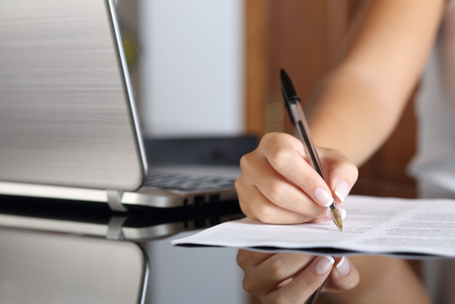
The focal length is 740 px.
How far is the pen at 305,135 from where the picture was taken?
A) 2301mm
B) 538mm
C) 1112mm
B)
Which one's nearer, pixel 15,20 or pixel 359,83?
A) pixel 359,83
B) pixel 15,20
B)
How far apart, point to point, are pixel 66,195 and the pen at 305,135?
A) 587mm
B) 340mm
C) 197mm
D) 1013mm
C)
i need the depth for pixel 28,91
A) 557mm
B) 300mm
A)
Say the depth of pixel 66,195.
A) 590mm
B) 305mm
A)
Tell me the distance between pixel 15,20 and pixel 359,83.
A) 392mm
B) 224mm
A)
